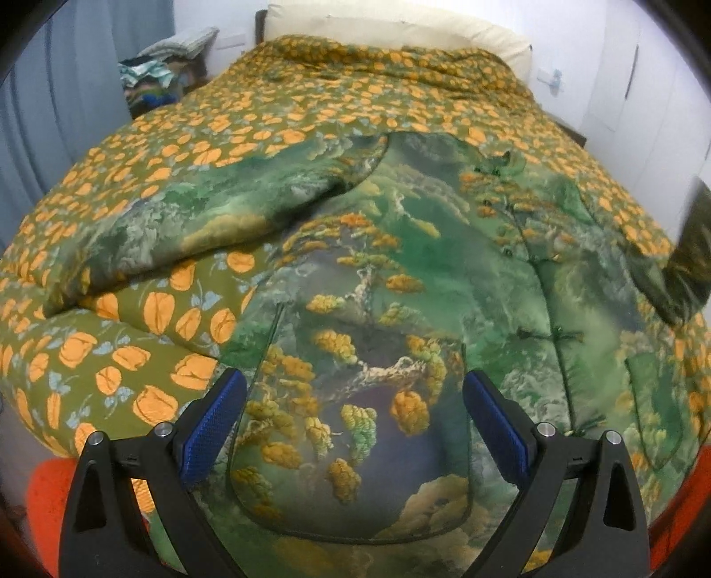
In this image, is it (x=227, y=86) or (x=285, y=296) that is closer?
(x=285, y=296)

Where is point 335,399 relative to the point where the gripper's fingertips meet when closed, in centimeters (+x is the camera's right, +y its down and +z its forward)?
(-1.1, 2.8, 2.8)

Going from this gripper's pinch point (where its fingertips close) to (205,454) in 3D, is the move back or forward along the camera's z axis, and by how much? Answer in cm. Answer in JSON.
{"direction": "back", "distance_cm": 6.2}

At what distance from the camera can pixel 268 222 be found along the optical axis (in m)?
0.251

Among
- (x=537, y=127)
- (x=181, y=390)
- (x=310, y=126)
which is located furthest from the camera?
(x=537, y=127)

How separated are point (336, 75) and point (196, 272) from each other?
42.83 inches

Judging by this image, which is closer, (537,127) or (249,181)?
(249,181)

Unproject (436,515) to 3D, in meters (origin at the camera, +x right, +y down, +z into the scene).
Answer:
(0.045, 0.121, 0.112)

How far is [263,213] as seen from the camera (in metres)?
0.247

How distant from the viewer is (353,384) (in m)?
0.166

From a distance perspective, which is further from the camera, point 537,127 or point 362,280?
point 537,127

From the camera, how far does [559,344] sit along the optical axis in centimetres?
20.1

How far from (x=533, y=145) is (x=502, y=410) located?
86.6 cm

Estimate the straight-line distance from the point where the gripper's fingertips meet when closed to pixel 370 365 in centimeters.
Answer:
4.8

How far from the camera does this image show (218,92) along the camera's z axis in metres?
0.823

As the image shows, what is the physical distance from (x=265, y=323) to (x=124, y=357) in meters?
0.141

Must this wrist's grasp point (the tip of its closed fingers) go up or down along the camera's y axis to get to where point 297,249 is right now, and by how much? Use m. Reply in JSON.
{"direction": "up", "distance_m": 0.076}

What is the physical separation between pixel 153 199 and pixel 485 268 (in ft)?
1.281

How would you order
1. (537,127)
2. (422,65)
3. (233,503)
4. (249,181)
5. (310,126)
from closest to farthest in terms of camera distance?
1. (233,503)
2. (249,181)
3. (310,126)
4. (537,127)
5. (422,65)

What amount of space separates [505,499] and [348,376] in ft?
0.438

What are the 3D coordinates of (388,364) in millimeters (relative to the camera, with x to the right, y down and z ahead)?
(23, 45, 178)

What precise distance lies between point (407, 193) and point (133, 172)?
0.531 meters

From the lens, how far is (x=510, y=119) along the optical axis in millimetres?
748

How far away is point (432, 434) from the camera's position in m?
0.150

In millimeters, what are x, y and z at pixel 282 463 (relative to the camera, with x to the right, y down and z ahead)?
(-39, 92, 128)

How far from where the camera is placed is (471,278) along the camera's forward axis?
0.773ft

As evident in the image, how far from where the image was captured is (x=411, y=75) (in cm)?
93.2
